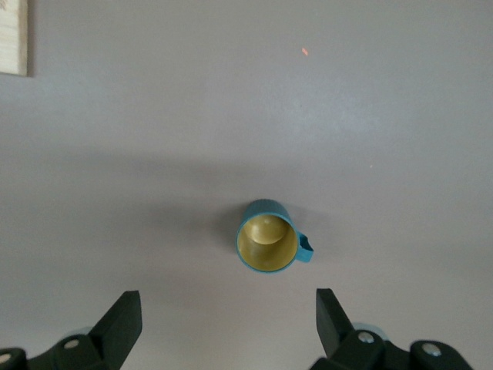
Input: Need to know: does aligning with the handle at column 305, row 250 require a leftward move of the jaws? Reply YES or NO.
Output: NO
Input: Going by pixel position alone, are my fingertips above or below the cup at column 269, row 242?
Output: below
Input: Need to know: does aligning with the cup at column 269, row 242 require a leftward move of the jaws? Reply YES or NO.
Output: NO
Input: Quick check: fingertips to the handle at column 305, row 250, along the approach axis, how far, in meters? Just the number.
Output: 0.230
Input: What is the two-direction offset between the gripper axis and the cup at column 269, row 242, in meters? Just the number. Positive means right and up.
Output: [0.048, -0.065]
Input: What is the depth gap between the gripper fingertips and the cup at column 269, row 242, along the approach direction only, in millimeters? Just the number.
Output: 305
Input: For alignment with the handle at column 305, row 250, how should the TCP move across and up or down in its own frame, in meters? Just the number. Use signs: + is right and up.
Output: [0.089, -0.054]
